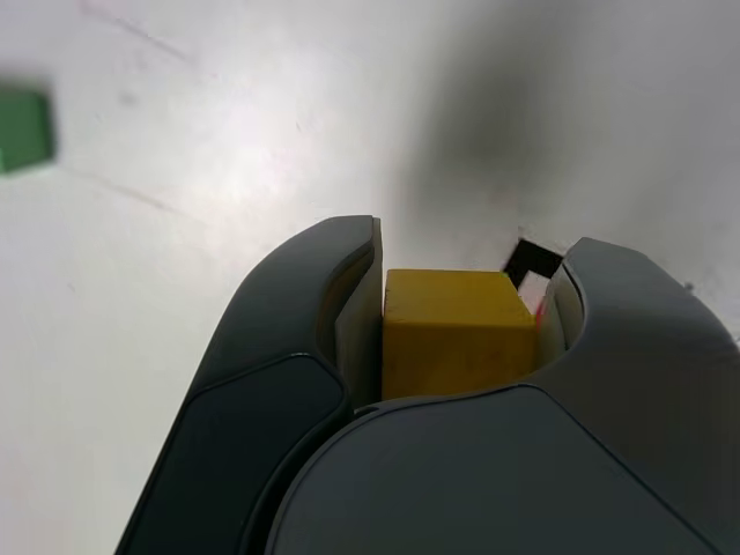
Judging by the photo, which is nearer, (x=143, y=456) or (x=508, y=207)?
(x=508, y=207)

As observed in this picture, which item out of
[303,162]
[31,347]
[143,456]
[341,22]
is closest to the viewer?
[341,22]

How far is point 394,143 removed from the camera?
0.27 metres

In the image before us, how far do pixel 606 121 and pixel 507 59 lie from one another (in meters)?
0.07

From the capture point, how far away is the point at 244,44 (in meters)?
0.25

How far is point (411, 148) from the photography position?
0.27 m

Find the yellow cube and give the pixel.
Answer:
(457, 333)

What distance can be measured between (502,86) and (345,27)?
0.10 metres

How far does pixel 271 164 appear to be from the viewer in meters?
0.27

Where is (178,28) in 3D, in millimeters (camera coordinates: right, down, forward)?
(-104, -138, 247)

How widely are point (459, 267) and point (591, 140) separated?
0.11m

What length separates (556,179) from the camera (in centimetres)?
28.0

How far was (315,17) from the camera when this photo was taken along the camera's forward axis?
0.799ft

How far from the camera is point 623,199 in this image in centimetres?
28.5

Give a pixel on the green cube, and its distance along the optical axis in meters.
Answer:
(22, 130), 0.261 meters

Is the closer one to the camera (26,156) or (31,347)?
(26,156)

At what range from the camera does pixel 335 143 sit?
26.8 cm

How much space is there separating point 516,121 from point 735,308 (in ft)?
0.70

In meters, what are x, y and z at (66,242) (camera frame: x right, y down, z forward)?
(-0.195, -0.023, 0.291)
